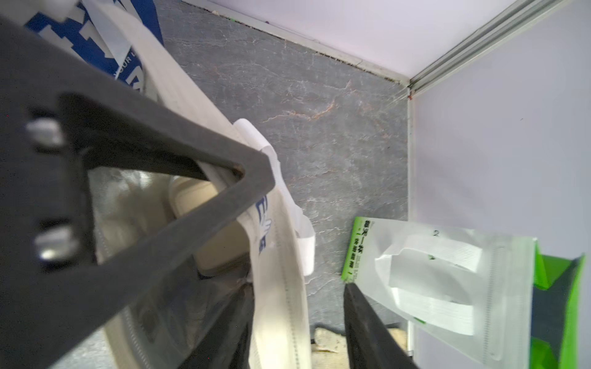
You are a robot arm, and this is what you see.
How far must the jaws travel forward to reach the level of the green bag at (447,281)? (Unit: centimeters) Roughly 10.9 centimeters ahead of the tips.
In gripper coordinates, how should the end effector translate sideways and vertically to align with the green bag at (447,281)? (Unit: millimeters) It's 177 millimeters to the right and 124 millimeters down in the gripper's frame.
